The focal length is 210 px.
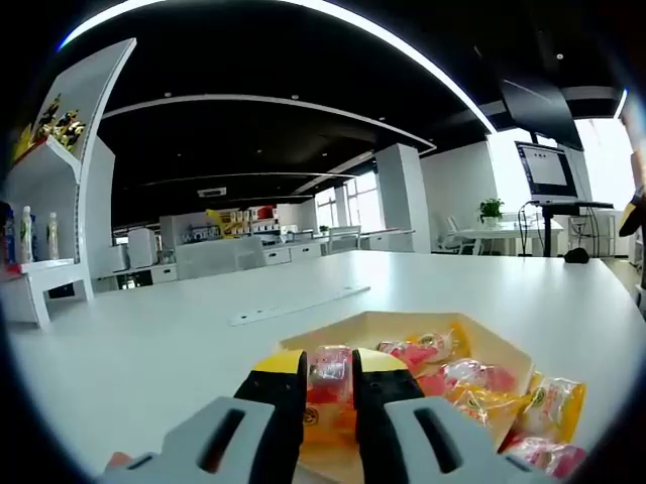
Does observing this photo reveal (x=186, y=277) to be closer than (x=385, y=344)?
No

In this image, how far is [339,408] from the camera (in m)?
0.097

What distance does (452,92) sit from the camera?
1.878 meters

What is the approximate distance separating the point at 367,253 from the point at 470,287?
0.682 metres

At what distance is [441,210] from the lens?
4338 mm

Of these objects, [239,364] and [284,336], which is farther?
[284,336]

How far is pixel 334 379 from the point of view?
109 mm

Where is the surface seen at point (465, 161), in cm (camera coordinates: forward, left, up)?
(369.7, -296.8, 183.3)

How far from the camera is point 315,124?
3.162 m

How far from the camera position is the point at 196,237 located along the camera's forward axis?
5386 mm

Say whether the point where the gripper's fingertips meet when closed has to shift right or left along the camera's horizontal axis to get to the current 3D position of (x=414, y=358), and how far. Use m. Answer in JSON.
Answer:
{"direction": "right", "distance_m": 0.065}

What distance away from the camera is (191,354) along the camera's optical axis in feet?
0.669

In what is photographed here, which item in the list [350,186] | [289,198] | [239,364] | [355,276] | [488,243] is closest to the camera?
[239,364]

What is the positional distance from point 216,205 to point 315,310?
6.675 meters

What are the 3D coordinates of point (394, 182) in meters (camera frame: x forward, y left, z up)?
(4.045, -1.302, 1.291)

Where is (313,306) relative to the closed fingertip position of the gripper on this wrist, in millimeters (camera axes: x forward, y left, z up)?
(252, 27, -59)

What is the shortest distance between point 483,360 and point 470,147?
5024 millimetres

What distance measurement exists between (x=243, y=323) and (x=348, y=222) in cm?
513.7

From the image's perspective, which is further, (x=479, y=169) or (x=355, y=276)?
(x=479, y=169)

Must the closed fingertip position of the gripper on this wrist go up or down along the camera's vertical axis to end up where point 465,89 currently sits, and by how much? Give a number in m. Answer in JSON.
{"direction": "up", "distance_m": 2.257}

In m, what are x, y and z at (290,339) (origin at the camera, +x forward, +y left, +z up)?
(0.189, 0.038, -0.090)

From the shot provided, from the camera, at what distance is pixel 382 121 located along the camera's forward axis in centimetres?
313.3

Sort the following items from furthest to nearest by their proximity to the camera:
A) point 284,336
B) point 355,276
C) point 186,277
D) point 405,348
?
1. point 186,277
2. point 355,276
3. point 284,336
4. point 405,348

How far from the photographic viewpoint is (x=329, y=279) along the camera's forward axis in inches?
22.61

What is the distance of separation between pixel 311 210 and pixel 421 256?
5.211 meters

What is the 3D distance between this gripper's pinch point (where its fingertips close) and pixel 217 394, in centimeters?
13.1

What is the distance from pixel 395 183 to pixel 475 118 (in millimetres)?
2218
